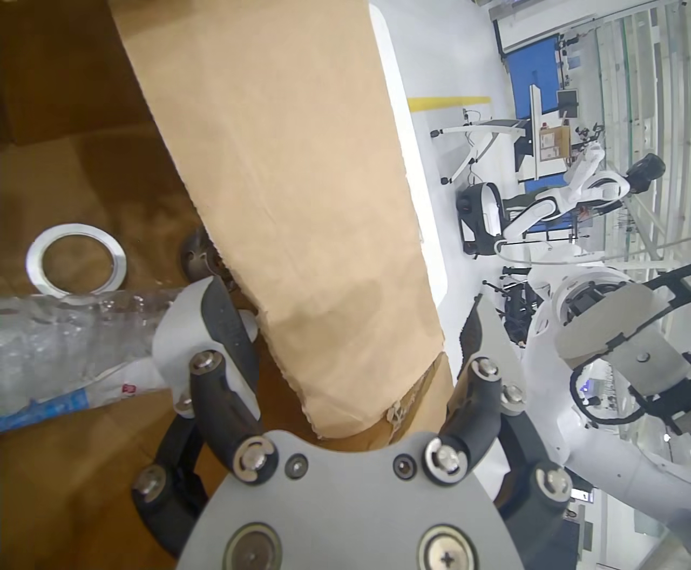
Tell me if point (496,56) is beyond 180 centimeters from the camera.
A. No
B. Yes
B. Yes
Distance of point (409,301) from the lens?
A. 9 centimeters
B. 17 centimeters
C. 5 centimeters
B. 17 centimeters
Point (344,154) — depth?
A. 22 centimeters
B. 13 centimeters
B. 13 centimeters
